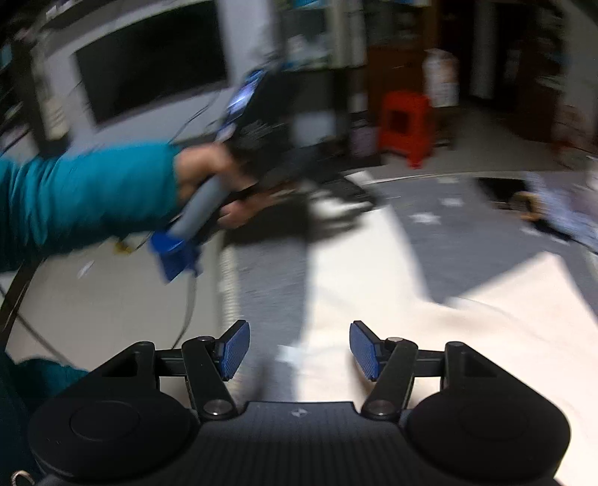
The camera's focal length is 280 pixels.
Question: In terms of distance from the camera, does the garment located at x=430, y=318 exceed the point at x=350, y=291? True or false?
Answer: False.

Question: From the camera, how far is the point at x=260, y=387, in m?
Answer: The depth is 0.193 meters.

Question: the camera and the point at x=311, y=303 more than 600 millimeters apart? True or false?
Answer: False.

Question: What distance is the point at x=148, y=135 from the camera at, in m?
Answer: 1.682 meters from the camera.

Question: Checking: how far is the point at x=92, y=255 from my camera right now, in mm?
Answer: Approximately 1444 millimeters.

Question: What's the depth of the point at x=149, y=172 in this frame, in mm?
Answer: 235 millimeters.

